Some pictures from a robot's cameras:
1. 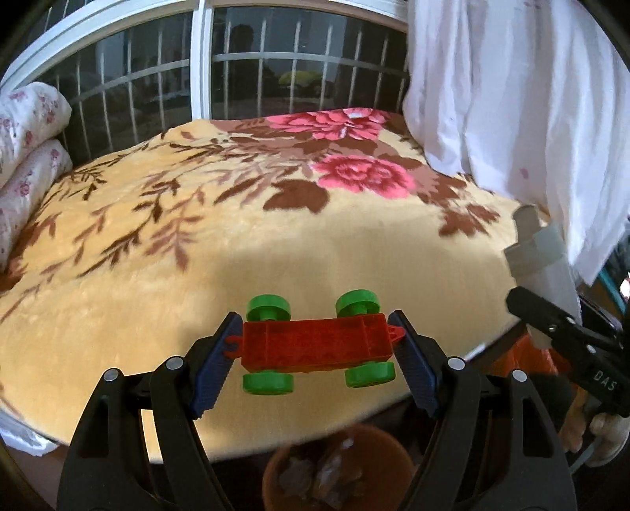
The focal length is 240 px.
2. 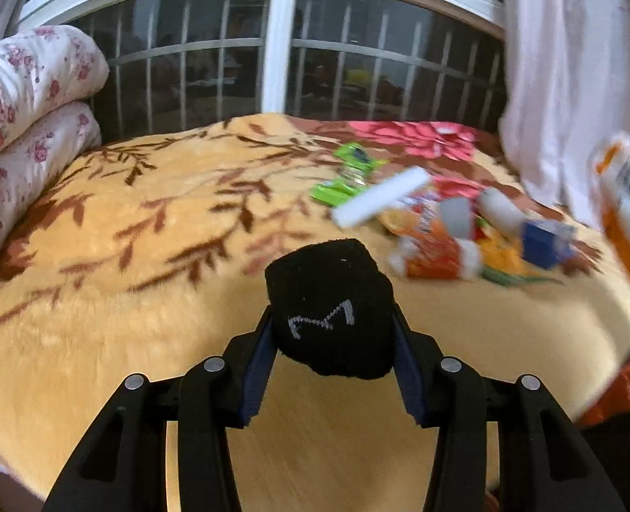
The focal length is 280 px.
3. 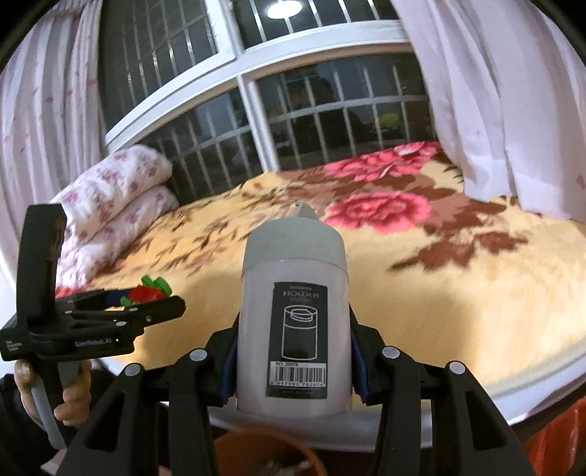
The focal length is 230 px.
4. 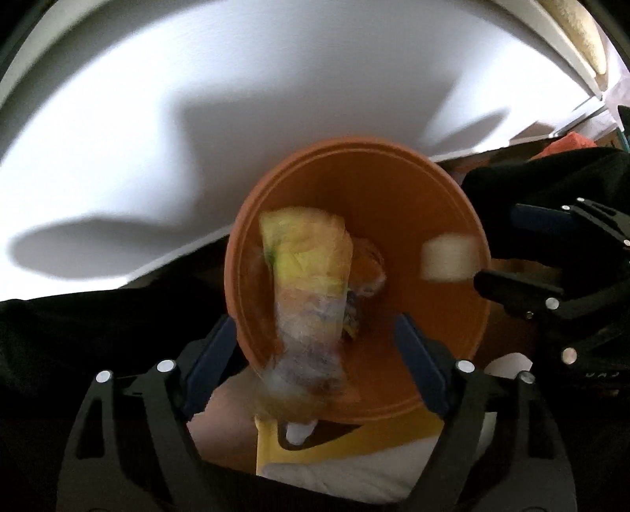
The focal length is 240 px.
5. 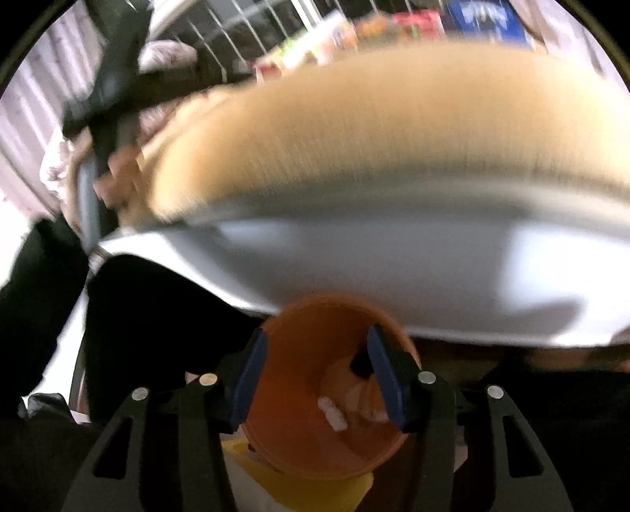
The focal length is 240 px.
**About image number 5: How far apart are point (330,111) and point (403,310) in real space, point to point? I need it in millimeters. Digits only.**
311

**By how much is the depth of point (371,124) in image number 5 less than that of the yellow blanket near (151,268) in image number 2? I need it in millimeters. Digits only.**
127

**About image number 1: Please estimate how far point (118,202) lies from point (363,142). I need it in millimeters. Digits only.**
558

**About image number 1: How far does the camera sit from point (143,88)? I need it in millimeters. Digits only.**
481

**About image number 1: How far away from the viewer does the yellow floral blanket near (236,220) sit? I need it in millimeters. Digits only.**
300

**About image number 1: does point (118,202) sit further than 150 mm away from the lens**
Yes.

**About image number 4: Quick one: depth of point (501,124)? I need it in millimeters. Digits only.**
300

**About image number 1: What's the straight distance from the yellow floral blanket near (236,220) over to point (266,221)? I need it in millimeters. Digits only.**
39

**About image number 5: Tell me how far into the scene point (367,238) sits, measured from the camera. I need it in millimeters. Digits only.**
220

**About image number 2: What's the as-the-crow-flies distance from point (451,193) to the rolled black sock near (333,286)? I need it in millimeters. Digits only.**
394

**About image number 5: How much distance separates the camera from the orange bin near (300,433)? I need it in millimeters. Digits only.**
355

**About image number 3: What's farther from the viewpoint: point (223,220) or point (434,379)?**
point (223,220)

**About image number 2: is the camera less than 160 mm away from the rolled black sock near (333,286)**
Yes.

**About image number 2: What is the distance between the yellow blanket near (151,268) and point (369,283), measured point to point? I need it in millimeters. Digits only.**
210

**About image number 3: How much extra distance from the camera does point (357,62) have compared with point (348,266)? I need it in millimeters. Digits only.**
364

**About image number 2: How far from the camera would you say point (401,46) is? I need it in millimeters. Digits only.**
624

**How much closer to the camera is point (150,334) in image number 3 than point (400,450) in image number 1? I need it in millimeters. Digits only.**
39

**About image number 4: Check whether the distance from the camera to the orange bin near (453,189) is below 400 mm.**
Yes.

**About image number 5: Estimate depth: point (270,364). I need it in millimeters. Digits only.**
366

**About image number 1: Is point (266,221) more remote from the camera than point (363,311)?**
Yes.

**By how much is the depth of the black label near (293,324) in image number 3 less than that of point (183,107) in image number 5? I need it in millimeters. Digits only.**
393

